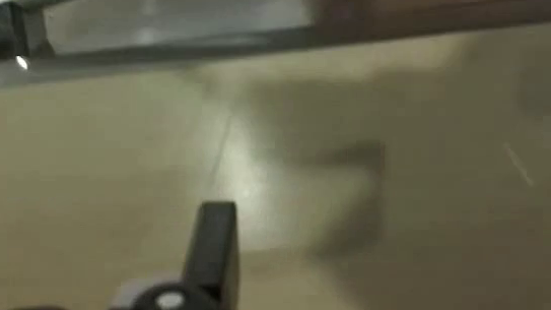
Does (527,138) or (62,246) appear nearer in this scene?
(527,138)

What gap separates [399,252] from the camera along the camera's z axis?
0.27 metres

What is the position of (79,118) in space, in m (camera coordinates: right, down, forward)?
(-0.066, -0.012, 0.255)

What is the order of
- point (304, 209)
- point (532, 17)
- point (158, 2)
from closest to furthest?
point (532, 17)
point (304, 209)
point (158, 2)

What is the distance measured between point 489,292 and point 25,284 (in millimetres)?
172

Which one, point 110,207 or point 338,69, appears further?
point 110,207

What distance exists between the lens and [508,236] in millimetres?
264

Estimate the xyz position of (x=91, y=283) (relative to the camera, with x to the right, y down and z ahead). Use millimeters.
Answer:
(-68, 47, 278)

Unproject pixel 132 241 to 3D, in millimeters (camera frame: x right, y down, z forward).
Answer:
(-51, 31, 271)

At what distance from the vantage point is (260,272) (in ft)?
0.90

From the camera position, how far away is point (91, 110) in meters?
0.25

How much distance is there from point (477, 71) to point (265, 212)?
0.288 ft

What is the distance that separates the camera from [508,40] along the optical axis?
238mm

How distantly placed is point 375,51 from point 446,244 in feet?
0.25

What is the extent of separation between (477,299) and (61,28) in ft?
0.74

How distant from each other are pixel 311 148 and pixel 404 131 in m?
0.03

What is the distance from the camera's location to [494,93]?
24.5 cm

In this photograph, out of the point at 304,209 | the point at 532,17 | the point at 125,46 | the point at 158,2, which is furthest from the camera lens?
the point at 158,2

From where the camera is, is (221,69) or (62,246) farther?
(62,246)

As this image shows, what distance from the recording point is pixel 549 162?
25.3 centimetres

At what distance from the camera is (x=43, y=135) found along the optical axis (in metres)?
0.26

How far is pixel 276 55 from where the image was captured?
24.4cm

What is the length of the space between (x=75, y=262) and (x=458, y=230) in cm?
13.9
